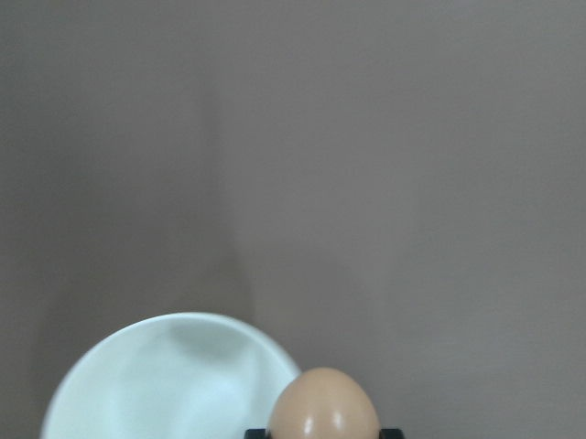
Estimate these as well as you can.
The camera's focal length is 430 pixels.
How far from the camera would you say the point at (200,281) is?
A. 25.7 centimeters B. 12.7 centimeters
A
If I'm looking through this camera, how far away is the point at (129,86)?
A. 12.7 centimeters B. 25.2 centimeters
B
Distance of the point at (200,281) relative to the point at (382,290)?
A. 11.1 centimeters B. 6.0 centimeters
A
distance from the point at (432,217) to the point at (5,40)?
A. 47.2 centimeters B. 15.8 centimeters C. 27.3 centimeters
C
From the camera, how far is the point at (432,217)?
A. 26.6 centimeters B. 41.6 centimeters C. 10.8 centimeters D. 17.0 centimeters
A
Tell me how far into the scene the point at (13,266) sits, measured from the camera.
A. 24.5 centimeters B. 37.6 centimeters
A
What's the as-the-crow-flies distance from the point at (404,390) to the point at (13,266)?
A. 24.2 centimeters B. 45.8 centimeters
A
